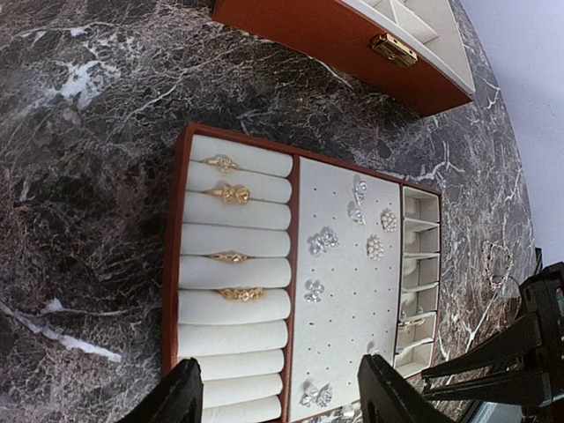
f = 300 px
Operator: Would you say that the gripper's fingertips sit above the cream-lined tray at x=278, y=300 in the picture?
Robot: no
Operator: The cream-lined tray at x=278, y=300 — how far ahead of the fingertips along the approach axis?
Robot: 5.3 centimeters
